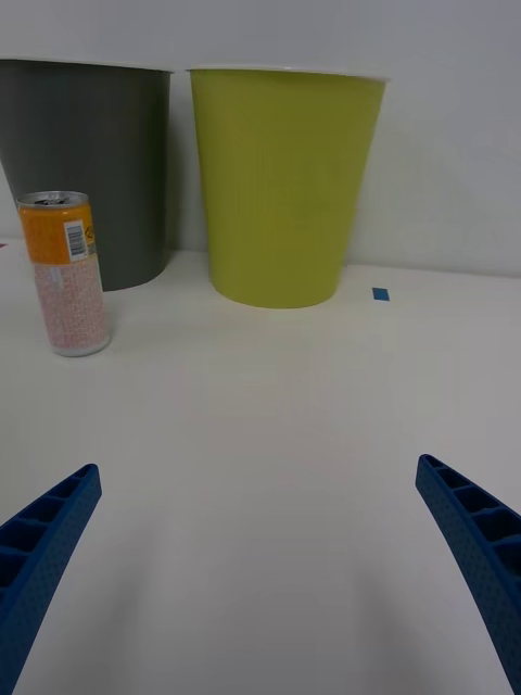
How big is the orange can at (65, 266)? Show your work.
True size ≈ 13.9 cm
Opposite edges: (50, 192), (83, 354)
Size in the image = √((83 − 50)² + (354 − 192)²) = 165 px
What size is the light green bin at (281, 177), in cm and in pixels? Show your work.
True size ≈ 22.7 cm
Opposite edges: (280, 307), (287, 70)
Size in the image = √((287 − 280)² + (307 − 70)²) = 237 px
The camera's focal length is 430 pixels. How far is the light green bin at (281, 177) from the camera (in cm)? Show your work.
Depth = focal length × true size / size in the image = 430 × 22.7 / 237 = 41.2 cm
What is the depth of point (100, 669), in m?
0.180
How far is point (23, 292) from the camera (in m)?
0.494
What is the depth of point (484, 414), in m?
0.340
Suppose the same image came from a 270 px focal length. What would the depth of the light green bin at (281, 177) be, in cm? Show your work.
Depth = focal length × true size / size in the image = 270 × 22.7 / 237 = 25.9 cm
